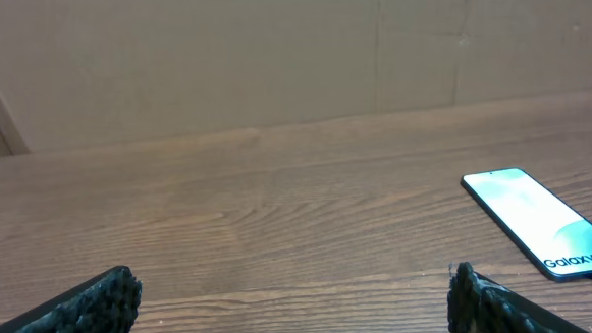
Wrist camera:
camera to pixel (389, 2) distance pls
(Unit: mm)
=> about 535 mm
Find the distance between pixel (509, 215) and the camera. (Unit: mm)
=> about 335 mm
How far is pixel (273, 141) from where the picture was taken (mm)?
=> about 566 mm
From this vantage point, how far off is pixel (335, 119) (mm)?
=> about 614 mm
